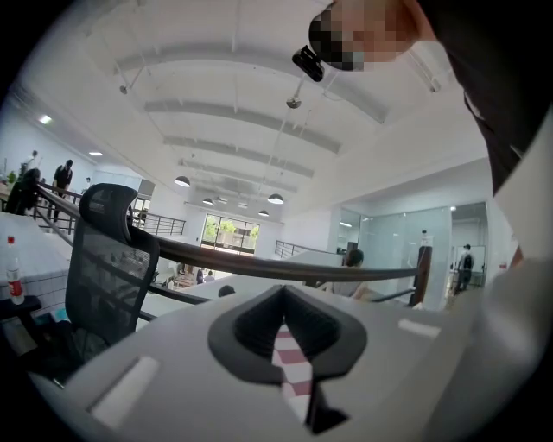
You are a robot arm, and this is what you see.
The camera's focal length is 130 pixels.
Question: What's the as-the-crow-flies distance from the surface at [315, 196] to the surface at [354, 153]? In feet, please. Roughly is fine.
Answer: 6

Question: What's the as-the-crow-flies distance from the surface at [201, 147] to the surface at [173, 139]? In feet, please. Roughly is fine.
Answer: 4

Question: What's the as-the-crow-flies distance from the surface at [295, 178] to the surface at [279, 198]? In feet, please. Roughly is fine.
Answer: 5

